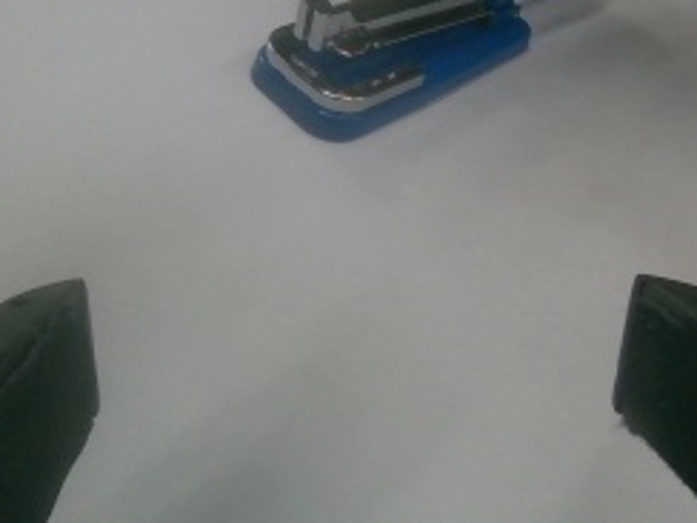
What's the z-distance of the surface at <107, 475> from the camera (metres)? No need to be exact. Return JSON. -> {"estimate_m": 0.15}
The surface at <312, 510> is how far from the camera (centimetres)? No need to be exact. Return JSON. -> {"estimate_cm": 15}
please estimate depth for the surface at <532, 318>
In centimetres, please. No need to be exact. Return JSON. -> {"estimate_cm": 20}
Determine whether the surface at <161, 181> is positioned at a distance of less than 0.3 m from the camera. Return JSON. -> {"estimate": true}
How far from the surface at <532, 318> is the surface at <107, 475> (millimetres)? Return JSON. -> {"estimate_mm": 135}
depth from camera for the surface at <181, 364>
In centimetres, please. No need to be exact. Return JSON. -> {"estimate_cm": 17}
